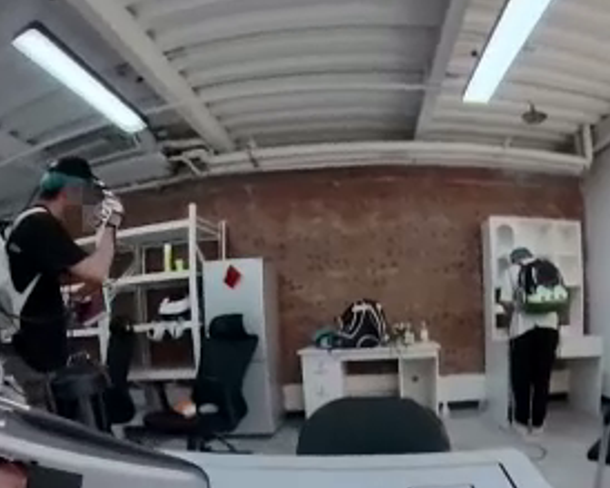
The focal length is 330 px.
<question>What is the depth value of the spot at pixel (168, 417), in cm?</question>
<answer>around 195.2 centimetres</answer>
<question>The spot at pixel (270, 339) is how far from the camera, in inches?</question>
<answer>around 114.2 inches</answer>
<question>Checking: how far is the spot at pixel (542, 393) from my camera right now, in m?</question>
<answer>around 1.919 metres</answer>
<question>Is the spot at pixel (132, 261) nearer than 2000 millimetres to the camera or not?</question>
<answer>no</answer>
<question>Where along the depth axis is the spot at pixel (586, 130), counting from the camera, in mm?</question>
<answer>around 2673 millimetres</answer>
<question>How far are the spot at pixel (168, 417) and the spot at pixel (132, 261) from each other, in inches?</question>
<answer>around 83.6 inches</answer>
